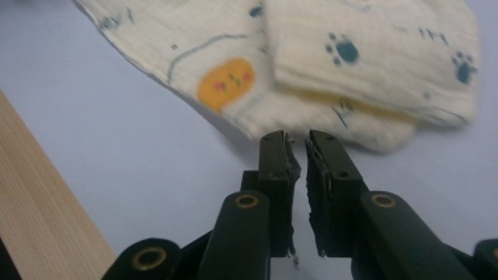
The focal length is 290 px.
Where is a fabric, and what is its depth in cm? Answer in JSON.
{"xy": [339, 56], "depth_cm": 14.1}
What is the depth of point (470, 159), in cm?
14.3
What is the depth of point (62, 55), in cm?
19.9
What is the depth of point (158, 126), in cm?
16.8
